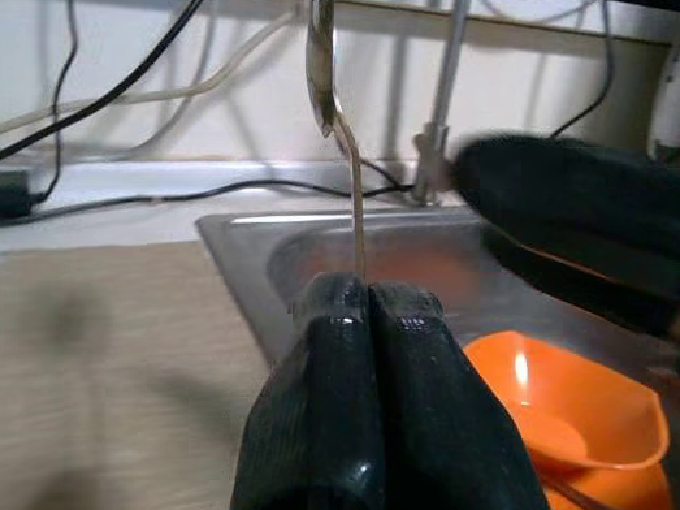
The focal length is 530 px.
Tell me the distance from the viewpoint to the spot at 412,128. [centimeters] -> 62.7 centimeters.
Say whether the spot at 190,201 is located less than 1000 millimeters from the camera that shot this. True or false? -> True.
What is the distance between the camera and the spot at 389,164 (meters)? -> 0.624 meters.
